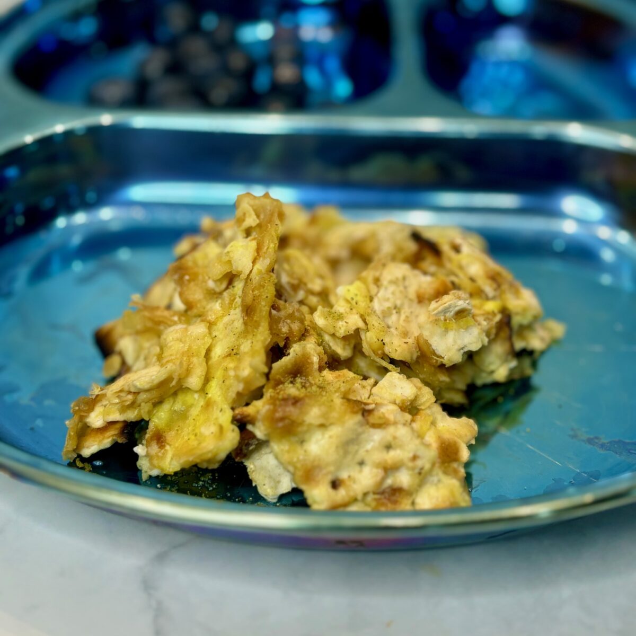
What depth would a depth sensor at the camera report for point column 441, row 368?
Approximately 24.9 centimeters.

How far off is the fried matzo piece near column 193, row 351 from whoever took this picture?
Approximately 24.0 centimeters.

How far is the fried matzo piece near column 193, row 351 from point column 527, row 330?
Approximately 8.3 centimeters.

For this image, determine the depth of point column 527, row 330.
Approximately 27.2 centimeters.

how far is point column 441, row 368 from point column 39, row 434 in real life
Approximately 9.1 centimeters.

Estimate the camera's range to point column 39, row 434.
Approximately 25.7 centimeters.

